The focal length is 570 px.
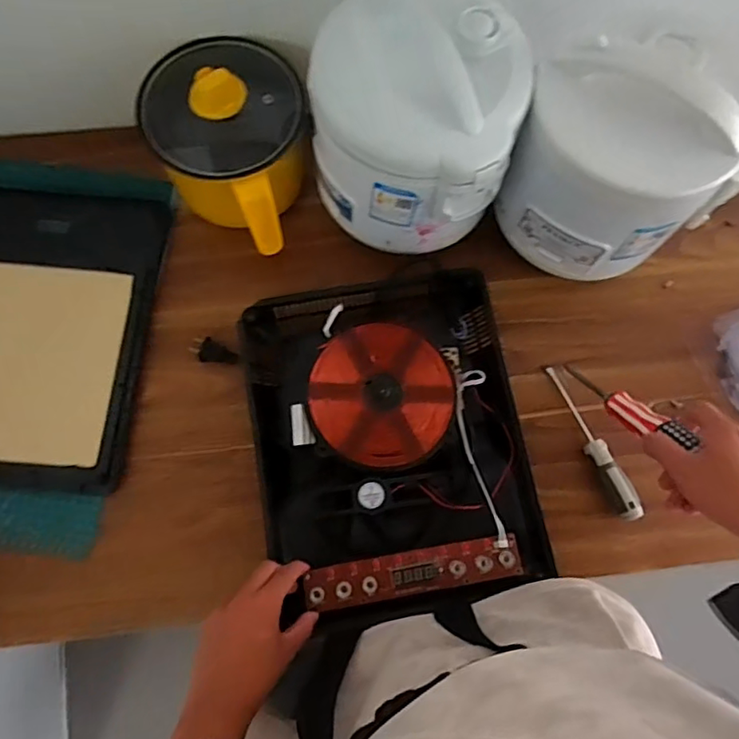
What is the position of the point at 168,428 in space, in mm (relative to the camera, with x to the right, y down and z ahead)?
(-216, 64, 614)

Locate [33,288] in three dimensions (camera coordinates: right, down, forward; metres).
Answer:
(-0.383, -0.092, 0.650)

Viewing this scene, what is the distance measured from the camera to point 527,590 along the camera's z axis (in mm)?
503

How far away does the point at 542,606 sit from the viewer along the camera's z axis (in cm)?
47.7

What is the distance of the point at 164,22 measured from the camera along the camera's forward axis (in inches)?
39.95

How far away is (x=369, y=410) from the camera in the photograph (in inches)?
23.07

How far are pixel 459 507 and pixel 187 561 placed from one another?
0.956 feet

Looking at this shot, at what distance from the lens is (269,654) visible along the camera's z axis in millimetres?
466

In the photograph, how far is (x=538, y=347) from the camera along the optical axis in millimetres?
668

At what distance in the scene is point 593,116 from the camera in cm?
52.2

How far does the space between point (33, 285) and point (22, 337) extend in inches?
2.45

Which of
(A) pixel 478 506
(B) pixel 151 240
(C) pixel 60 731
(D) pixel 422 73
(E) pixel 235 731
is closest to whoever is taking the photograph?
(E) pixel 235 731

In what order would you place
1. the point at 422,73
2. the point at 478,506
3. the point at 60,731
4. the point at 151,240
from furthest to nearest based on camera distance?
the point at 60,731 > the point at 151,240 > the point at 478,506 > the point at 422,73

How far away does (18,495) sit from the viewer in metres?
0.598

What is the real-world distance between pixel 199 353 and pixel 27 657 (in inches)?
37.09

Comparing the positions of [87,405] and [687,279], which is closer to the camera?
[87,405]

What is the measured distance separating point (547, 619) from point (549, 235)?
37.5cm

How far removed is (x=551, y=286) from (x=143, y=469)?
502 mm

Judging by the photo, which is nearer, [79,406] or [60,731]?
[79,406]

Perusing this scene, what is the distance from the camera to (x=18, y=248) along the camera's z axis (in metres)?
0.665

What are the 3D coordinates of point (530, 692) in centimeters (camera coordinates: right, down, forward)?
(9.1, 18.2, 32.2)

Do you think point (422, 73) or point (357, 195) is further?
point (357, 195)

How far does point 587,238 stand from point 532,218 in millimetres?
61
